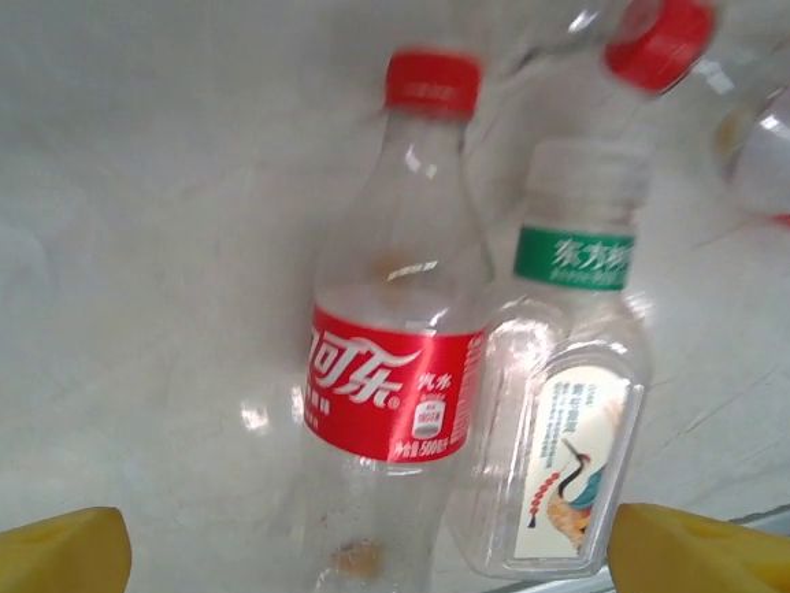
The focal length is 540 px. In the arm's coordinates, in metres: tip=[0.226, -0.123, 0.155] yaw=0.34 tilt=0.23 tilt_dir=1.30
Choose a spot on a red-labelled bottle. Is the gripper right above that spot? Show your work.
Red-labelled bottle: pixel (385, 397)
Where the gripper would land: (330, 370)
Error right in the image ~ 0.017 m
Error up in the image ~ -0.007 m
Image right, in the arm's axes = (cos(yaw), sin(yaw)) = (cos(0.34), sin(0.34)) = (0.943, 0.333)
Image up, in the arm's axes = (-sin(yaw), cos(yaw)) = (-0.333, 0.943)
Move = error right * image right + error up * image up = 0.017 * (0.943, 0.333) + (-0.007) * (-0.333, 0.943) = (0.018, -0.001) m
Goal = tip + move = (0.226, -0.123) + (0.018, -0.001) = (0.244, -0.124) m
Length of the move = sqrt(0.018**2 + (-0.001)**2) = 0.018 m
Lined up (within 0.02 m)? 0.018 < 0.02, so yes
